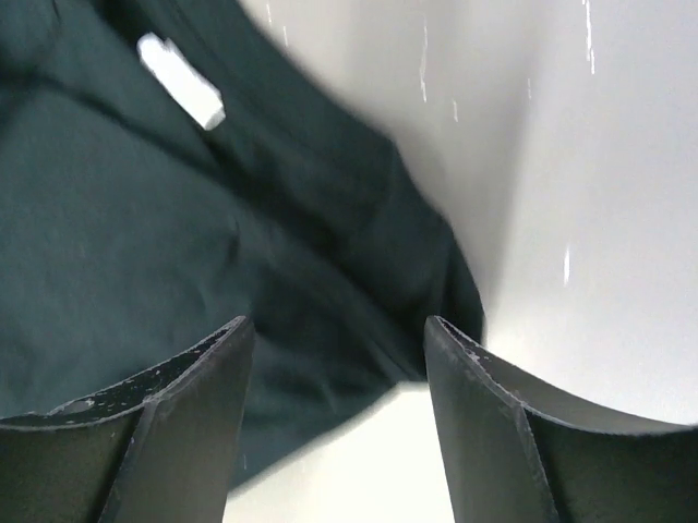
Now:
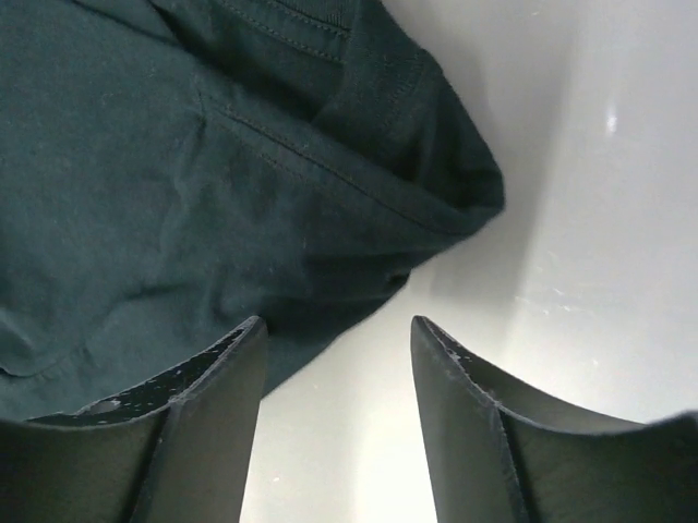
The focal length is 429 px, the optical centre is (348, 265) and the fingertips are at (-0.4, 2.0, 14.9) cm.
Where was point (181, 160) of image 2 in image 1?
[209, 271]
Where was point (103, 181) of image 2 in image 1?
[119, 275]
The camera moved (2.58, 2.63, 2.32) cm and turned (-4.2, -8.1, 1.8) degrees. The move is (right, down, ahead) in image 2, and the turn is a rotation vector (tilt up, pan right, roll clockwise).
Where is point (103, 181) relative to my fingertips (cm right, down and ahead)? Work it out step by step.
In image 1: (119, 275)
Lens distortion: small
Corrected for the turn = (119, 275) rotated by (4.2, 8.1, -1.8) degrees = (192, 250)
Disparity in x = 192 - 103 = 89 px
Pixels from centre = 192 - 348 = -156 px
Depth = (focal length * move right - pixels from centre * move ahead) / disparity = (429 * 2.58 - (-156) * 2.32) / 89 = (1106.82 - (-361.92)) / 89 = 1468.74 / 89 = 16.5 cm
Right of the camera: about -9.6 cm
Down from the camera: about -3.3 cm
From the fingertips = (right, down, depth) - fingertips = (-9.6, -3.3, 16.5) - (-0.4, 2.0, 14.9) = (-9.2, -5.3, 1.6) cm
If I closed now, would that point be between the fingertips? no
